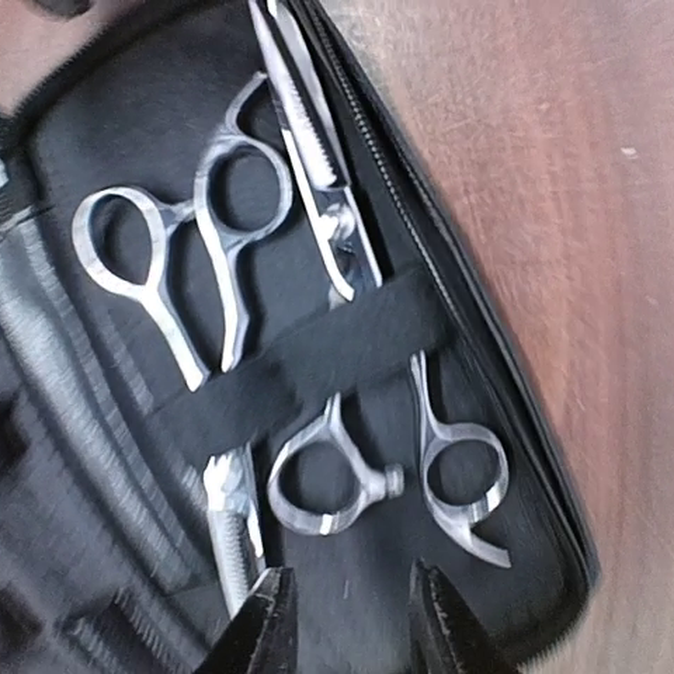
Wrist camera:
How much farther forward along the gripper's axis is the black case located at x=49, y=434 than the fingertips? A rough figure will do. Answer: approx. 3 centimeters
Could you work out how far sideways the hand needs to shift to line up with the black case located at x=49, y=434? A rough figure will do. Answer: left 8 centimeters
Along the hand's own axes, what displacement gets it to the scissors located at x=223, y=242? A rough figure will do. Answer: left 3 centimeters, then up 6 centimeters, then forward 5 centimeters
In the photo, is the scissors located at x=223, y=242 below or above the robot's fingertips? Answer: above
